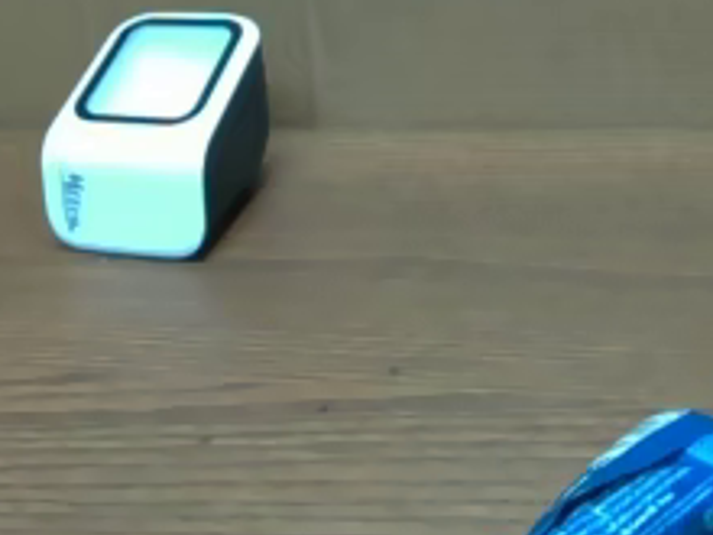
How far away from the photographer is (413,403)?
0.42 m

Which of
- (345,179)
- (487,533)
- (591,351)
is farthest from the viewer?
(345,179)

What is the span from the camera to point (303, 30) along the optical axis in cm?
63.4

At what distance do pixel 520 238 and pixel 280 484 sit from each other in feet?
0.65

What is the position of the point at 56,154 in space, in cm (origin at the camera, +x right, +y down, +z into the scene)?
(-15.0, -5.8, 52.5)

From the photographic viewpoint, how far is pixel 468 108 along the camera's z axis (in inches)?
25.05

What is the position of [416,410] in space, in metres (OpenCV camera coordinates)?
(0.023, 0.054, 0.411)

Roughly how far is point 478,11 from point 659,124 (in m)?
0.13

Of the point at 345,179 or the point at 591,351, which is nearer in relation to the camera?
the point at 591,351

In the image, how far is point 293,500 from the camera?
375 millimetres

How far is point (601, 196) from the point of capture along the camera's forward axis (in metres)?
0.55

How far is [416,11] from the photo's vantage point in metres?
0.61

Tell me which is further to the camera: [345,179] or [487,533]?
[345,179]

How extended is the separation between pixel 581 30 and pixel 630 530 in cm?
37.0

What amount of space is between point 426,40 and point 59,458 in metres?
0.34

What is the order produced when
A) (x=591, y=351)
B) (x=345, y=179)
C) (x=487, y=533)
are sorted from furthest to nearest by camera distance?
(x=345, y=179), (x=591, y=351), (x=487, y=533)

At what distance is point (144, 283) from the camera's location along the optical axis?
20.05 inches

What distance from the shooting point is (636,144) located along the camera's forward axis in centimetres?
59.7

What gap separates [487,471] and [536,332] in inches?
3.53

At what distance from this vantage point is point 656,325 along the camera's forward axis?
1.457 feet

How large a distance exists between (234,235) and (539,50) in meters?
0.21

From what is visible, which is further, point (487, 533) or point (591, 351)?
point (591, 351)

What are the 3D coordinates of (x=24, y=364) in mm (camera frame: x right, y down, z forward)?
(-143, 41, 461)
